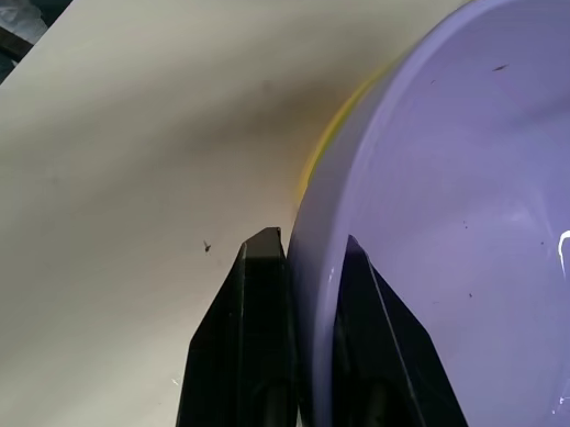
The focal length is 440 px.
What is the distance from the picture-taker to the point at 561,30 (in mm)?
99

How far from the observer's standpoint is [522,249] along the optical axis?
145 mm

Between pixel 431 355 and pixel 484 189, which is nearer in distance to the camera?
pixel 431 355

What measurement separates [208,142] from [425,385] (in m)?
0.229

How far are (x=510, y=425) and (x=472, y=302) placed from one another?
0.141ft

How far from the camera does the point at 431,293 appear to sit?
12.8 cm

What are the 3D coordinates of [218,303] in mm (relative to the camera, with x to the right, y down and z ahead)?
(-11, 14, 69)

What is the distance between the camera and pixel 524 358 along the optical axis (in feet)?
0.476

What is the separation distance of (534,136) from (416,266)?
0.057m

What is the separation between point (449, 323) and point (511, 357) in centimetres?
3.0

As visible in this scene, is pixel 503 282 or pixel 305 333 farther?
pixel 503 282

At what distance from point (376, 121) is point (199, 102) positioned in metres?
0.218

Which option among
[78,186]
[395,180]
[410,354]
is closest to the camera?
[410,354]

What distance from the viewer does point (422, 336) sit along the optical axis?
0.065 metres

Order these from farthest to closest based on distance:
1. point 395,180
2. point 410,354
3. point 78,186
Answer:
point 78,186 → point 395,180 → point 410,354

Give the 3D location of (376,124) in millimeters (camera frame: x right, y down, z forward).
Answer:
(14, -14, 67)

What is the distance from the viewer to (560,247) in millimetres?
152

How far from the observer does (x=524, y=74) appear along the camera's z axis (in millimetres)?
117

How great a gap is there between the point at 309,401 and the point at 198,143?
22.0cm

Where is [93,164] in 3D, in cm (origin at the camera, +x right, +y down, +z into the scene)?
(-10.8, -2.8, 24.2)

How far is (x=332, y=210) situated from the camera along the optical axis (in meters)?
0.070

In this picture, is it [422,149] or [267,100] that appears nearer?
[422,149]

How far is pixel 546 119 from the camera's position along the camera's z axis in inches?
5.23
